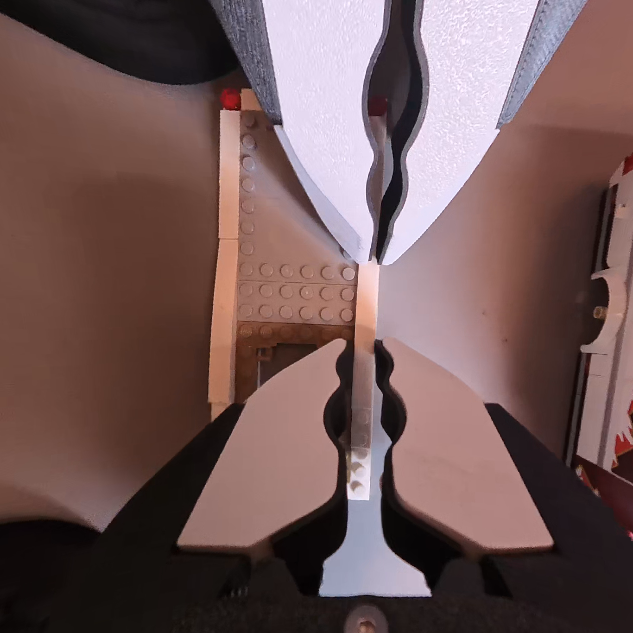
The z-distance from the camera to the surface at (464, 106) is 10.1 cm.
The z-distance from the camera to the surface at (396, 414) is 9.1 cm.
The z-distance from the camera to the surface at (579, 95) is 14.7 cm.
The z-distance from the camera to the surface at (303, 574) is 6.8 cm.
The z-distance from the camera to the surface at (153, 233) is 17.1 cm.
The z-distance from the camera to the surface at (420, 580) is 14.2 cm.
